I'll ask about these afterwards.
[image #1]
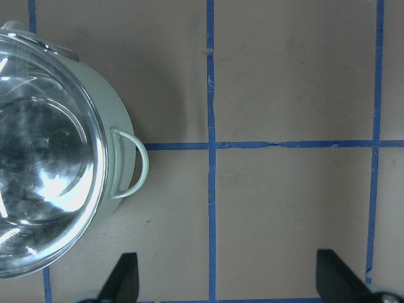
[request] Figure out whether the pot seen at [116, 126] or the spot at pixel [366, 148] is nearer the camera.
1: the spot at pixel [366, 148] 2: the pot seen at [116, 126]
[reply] 2
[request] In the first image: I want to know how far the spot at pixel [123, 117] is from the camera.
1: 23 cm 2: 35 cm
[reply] 2
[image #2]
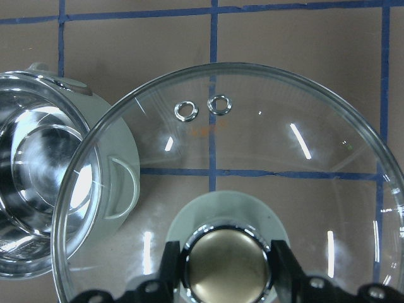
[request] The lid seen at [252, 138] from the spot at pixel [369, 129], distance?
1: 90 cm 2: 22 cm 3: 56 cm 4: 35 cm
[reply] 2
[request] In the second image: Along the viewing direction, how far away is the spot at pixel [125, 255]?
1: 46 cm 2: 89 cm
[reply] 1
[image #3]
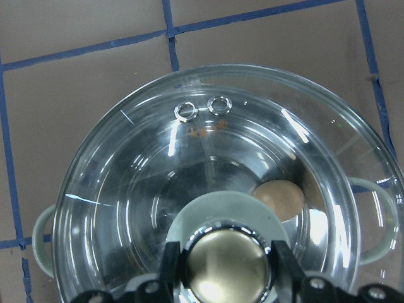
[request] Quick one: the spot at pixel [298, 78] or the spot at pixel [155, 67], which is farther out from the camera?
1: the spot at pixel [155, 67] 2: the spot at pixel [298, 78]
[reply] 1
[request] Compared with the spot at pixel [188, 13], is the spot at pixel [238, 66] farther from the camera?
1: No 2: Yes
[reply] 1
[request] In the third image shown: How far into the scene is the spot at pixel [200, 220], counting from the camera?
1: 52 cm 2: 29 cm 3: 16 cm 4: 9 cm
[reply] 3
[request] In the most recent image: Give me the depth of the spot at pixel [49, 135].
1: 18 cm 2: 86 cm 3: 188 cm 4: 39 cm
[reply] 4
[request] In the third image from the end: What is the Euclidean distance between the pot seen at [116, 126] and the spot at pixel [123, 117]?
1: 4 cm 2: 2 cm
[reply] 1
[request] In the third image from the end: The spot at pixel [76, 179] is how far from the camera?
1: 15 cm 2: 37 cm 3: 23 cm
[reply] 2
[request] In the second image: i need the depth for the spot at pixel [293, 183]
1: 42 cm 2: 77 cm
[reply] 1
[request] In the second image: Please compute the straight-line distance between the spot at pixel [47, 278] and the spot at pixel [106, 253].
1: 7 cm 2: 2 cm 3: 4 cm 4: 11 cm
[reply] 4
